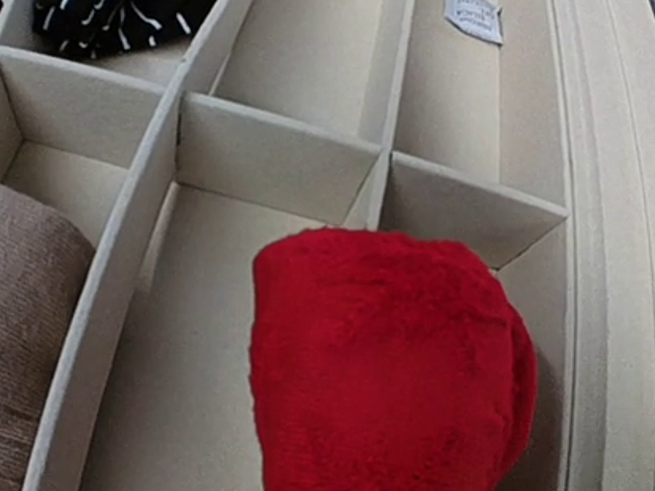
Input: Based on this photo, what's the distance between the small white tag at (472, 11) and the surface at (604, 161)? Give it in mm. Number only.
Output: 124
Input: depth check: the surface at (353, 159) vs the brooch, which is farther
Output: not in the image
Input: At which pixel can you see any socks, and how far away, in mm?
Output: (385, 413), 69 millimeters
